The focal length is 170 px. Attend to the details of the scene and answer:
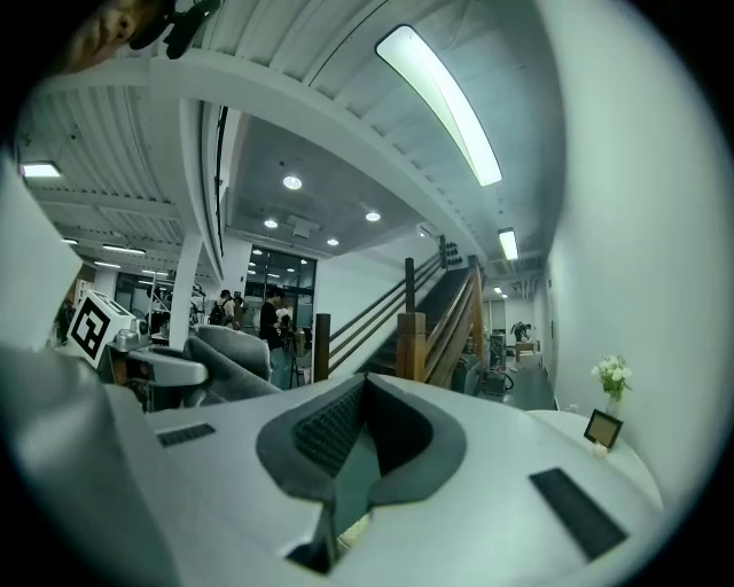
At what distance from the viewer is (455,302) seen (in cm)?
181.2

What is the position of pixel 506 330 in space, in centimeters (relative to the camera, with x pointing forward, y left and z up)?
(413.6, -395.8, -116.5)

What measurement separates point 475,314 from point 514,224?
1512mm

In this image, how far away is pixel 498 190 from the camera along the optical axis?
1463mm

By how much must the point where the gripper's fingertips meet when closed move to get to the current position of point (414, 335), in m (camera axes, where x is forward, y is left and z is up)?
(1.019, -0.320, -0.252)

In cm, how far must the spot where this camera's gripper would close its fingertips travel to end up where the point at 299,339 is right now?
555.1

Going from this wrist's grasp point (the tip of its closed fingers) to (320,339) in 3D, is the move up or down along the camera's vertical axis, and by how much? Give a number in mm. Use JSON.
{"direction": "down", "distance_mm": 582}

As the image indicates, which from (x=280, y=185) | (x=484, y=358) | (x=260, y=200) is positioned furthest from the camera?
(x=260, y=200)

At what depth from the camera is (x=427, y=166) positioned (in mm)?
1346

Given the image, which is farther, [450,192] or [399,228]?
[399,228]

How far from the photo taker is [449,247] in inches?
205.85

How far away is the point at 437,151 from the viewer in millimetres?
1171

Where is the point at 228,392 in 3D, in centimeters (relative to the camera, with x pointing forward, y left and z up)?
(15.8, 16.7, -12.4)

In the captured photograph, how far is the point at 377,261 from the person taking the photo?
3152 mm

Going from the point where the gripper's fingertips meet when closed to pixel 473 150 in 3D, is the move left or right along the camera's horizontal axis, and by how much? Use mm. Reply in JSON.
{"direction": "right", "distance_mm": 646}

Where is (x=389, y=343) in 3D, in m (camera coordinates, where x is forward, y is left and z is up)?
(2.882, -0.366, -0.912)

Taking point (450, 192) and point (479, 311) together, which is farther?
point (479, 311)

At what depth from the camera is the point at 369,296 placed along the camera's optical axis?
114.28 inches

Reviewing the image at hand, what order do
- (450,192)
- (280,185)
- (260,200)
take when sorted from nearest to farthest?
(450,192) < (280,185) < (260,200)

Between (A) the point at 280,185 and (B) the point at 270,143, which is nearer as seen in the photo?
(B) the point at 270,143

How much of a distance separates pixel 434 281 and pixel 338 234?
3.915 meters

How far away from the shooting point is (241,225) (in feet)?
18.118

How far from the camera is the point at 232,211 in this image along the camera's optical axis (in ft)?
15.277

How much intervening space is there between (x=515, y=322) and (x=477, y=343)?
292.2 cm

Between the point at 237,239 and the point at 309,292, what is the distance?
3563mm

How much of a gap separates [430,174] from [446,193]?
341mm

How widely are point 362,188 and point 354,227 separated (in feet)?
5.861
